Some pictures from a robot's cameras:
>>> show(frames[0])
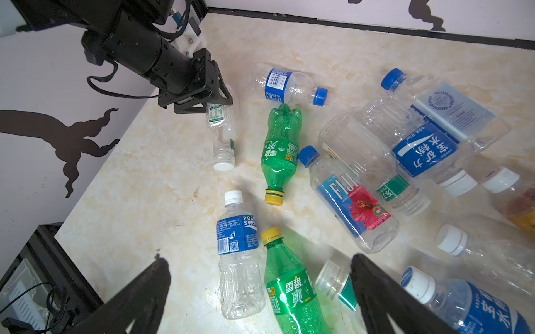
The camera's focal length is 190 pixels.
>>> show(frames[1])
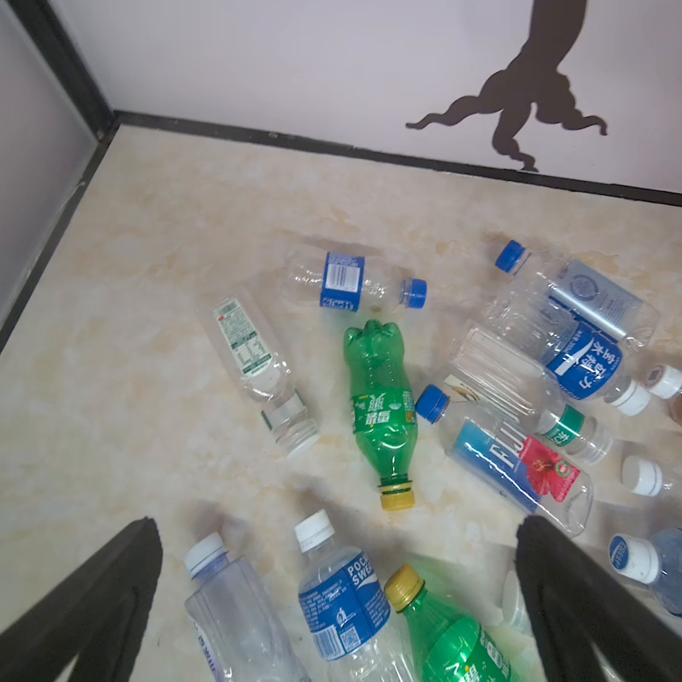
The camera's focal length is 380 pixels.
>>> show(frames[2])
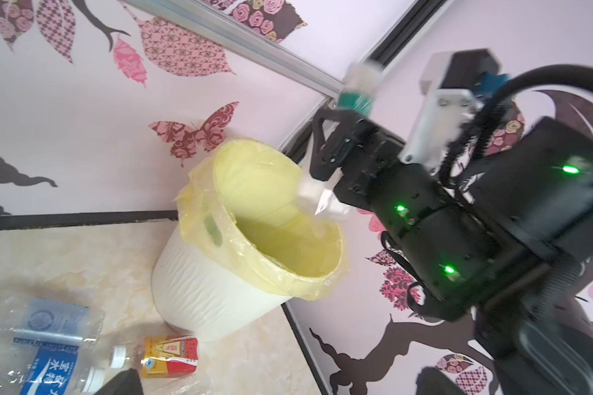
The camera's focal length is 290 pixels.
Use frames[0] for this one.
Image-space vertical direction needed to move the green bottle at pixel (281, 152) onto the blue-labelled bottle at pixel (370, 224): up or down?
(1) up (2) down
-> (2)
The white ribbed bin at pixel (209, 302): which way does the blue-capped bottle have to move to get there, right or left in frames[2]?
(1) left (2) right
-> (2)
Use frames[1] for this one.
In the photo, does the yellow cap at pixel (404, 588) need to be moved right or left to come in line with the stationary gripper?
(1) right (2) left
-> (2)
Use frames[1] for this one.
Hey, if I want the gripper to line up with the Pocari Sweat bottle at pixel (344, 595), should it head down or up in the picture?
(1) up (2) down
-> (2)
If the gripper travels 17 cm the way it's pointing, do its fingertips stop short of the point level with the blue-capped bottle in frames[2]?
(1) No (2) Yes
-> (2)
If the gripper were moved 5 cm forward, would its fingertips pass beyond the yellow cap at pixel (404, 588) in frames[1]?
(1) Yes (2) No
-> (2)
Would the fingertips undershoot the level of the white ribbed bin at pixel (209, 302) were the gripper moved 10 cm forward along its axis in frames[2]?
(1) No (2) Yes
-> (2)
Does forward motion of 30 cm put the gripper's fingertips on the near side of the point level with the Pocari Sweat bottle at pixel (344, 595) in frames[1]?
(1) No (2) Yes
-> (1)
